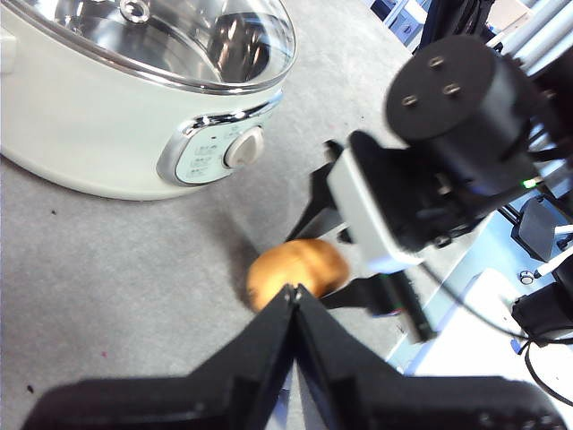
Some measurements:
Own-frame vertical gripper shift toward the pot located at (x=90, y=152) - up
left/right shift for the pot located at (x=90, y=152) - 132 millimeters left
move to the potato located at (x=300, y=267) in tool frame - 6 millimeters right, 75 millimeters down and 164 millimeters forward
